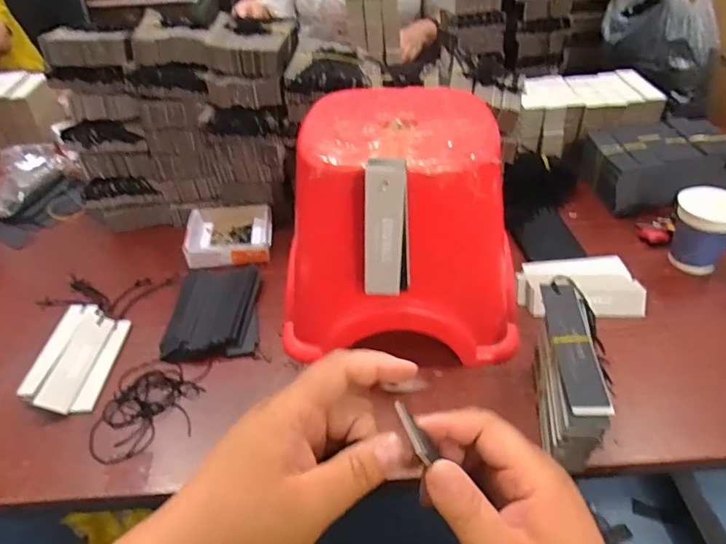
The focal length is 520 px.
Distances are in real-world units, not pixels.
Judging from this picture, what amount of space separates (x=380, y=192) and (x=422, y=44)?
1018 millimetres

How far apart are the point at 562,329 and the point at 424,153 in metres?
0.202

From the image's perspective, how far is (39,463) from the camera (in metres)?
0.497

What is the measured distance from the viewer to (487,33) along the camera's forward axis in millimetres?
999

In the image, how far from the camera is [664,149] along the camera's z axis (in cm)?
73.6

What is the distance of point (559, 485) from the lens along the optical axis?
0.247 metres

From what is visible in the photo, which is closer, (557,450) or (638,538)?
(557,450)

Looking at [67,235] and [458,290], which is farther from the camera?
[67,235]

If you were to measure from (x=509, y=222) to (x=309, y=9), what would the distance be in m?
0.938

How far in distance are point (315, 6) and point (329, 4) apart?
3.9cm

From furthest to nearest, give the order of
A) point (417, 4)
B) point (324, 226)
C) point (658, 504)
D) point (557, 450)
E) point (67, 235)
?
point (417, 4) → point (658, 504) → point (67, 235) → point (324, 226) → point (557, 450)

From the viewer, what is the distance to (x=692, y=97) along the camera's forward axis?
88.8 cm

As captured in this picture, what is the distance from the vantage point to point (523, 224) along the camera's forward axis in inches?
28.96

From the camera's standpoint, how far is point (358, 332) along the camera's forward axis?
0.546 meters

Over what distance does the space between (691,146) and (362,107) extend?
0.493 m

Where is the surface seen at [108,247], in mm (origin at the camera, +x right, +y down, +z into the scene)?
(-391, -38, 810)

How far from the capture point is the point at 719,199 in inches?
23.91

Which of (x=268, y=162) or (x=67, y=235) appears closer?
(x=268, y=162)

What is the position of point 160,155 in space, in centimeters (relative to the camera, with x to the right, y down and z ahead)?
(-28.7, -16.5, 74.7)

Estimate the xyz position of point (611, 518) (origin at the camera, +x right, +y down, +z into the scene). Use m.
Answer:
(0.558, 0.552, 1.149)

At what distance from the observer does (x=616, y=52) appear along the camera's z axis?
95.2cm

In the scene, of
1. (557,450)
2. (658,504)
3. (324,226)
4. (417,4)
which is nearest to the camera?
(557,450)

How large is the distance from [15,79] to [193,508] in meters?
1.153
